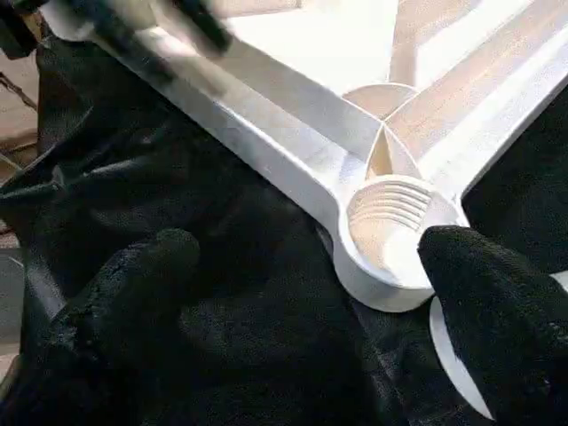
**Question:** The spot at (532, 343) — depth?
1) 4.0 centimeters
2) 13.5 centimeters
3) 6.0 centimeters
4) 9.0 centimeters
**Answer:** 3

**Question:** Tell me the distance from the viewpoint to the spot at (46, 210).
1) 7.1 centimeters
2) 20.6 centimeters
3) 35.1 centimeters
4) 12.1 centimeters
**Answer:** 2

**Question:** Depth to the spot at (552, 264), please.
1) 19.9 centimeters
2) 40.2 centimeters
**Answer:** 1

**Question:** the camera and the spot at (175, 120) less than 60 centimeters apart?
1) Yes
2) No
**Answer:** 1

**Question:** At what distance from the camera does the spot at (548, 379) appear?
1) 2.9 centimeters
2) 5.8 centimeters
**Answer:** 2

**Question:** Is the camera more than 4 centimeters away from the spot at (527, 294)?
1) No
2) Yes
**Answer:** 2

